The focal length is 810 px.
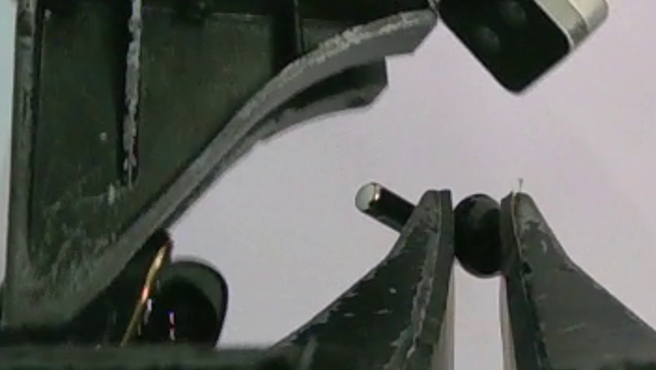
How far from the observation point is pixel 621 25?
0.84 metres

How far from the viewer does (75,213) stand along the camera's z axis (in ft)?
0.63

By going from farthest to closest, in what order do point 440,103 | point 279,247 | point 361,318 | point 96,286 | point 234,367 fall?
point 440,103 → point 279,247 → point 96,286 → point 361,318 → point 234,367

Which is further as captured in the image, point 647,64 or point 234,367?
point 647,64

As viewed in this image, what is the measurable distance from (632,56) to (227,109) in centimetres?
71.4

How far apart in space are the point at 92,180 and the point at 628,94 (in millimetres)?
707

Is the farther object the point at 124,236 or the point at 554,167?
the point at 554,167

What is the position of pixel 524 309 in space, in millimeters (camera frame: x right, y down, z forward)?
(22, 14, 90)

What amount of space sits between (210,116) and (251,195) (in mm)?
577

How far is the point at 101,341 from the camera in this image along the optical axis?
0.630 feet

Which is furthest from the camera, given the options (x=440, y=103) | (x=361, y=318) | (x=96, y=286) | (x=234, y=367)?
(x=440, y=103)

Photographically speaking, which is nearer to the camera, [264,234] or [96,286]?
[96,286]

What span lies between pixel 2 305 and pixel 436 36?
704 mm

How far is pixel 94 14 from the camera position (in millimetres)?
199

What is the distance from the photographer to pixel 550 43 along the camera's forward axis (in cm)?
23.7

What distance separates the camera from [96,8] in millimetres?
199

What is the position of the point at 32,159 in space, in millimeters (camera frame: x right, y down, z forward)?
(-63, -6, 192)

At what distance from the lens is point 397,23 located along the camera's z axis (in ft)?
0.69

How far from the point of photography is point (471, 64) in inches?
32.44

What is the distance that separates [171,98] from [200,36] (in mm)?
17

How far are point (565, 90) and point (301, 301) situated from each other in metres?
0.34

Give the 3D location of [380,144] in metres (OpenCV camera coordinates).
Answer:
(0.053, -0.040, 0.788)

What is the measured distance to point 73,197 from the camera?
0.631ft
